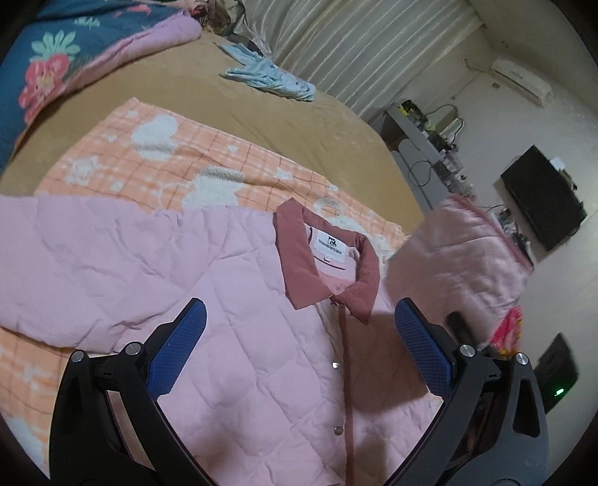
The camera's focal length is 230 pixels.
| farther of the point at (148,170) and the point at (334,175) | point at (334,175) |
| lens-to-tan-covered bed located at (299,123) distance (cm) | 71.1 |
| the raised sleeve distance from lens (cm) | 18.7 |
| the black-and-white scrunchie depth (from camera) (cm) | black-and-white scrunchie not visible |
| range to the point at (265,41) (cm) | 162.8 |
